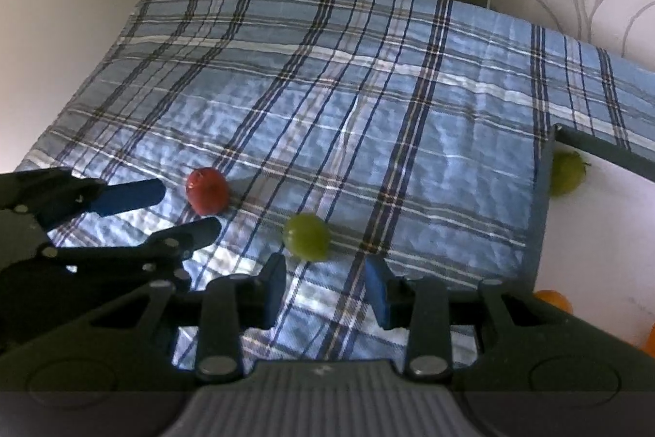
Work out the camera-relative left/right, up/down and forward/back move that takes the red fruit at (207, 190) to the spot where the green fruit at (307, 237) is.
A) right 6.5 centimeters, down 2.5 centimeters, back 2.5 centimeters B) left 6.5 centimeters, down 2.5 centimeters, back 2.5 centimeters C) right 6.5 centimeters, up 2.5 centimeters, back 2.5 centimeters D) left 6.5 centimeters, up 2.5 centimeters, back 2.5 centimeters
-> A)
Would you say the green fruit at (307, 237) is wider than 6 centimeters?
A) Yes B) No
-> B)
